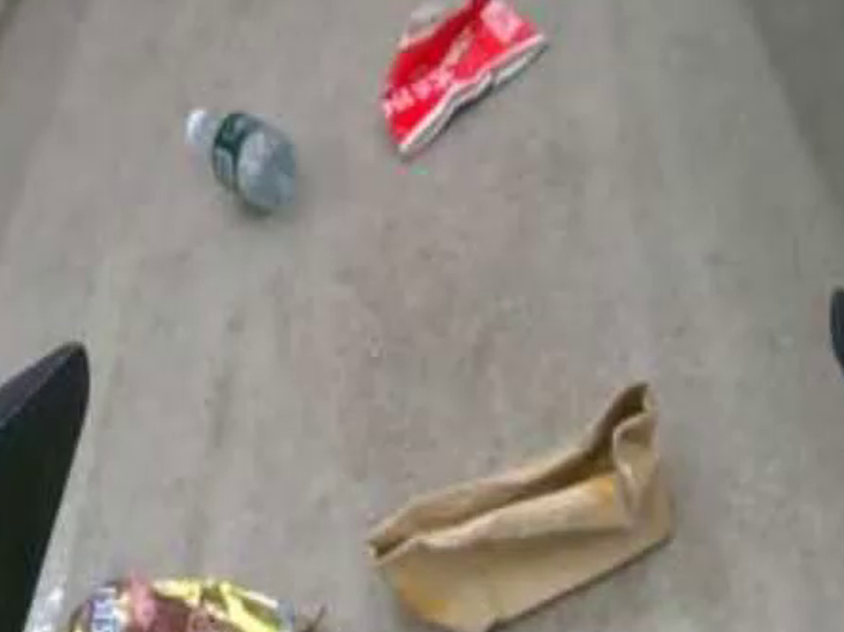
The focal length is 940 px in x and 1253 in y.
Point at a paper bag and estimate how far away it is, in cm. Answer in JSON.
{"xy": [528, 515], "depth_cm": 54.9}
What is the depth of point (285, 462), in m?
0.702
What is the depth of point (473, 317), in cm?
72.5
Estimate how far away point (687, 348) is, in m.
0.641
